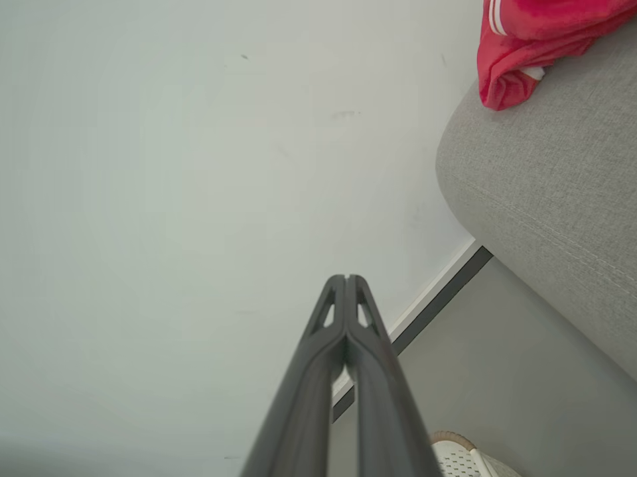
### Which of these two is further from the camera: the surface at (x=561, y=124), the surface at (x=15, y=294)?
the surface at (x=15, y=294)

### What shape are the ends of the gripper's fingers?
Narrow and tapered

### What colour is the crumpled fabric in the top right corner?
Red with white stripes

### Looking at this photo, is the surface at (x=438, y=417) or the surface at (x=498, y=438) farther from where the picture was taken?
the surface at (x=438, y=417)

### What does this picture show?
A gripper points toward a plain pale wall and grey floor, with a grey upholstered piece of furniture holding red fabric on the right and a white perforated object at the bottom.

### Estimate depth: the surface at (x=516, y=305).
57.0 cm

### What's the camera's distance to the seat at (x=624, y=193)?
17.0 cm

